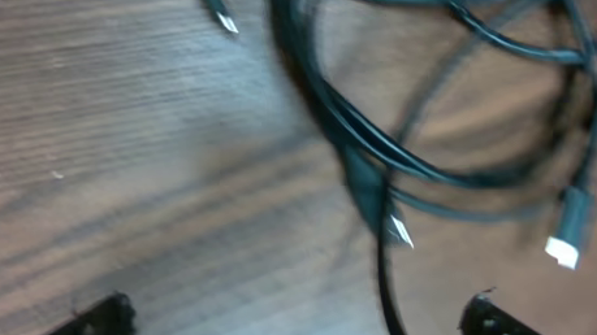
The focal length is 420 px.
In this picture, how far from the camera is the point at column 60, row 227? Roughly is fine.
~162 mm
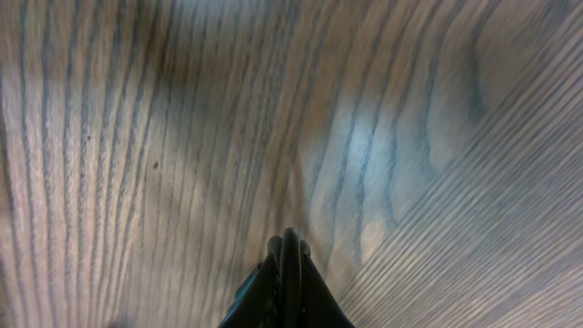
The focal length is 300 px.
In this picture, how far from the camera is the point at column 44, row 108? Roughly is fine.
~126 mm
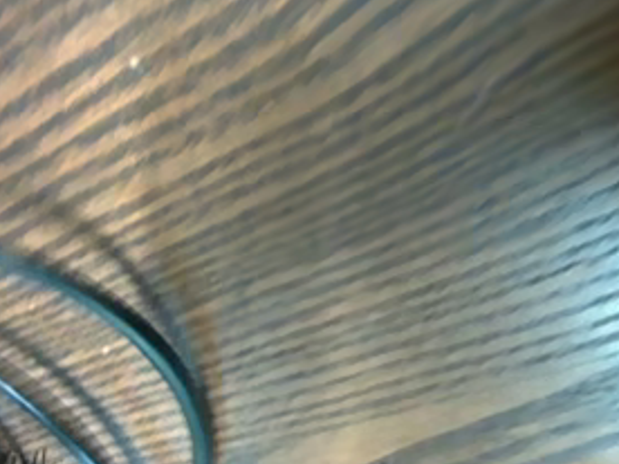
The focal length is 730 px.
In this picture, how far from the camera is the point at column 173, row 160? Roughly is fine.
~103 mm
